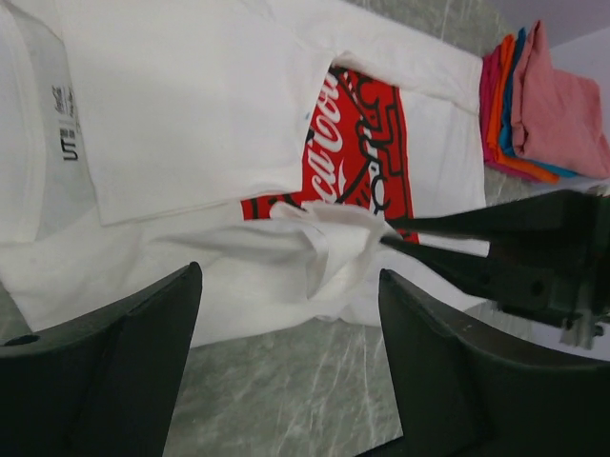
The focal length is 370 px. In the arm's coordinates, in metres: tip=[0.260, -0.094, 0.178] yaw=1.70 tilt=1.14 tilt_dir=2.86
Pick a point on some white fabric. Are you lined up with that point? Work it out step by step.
White fabric: at (276, 273)
Going straight down, the gripper lands at: (152, 270)
Offset right in the image ≈ 0.103 m
Offset up in the image ≈ -0.001 m
Image right, in the arm's axes = (cos(yaw), sin(yaw)) = (cos(1.70), sin(1.70)) = (-0.129, 0.992)
Image up, in the arm's axes = (-sin(yaw), cos(yaw)) = (-0.992, -0.129)
Move = offset right * image right + offset up * image up = 0.103 * (-0.129, 0.992) + (-0.001) * (-0.992, -0.129) = (-0.012, 0.102) m
Target = tip + move = (0.260, -0.094) + (-0.012, 0.102) = (0.248, 0.008) m
Distance to move = sqrt((-0.012)^2 + 0.102^2) = 0.103 m
Lined up (within 0.02 m)? 0.103 >= 0.02, so no
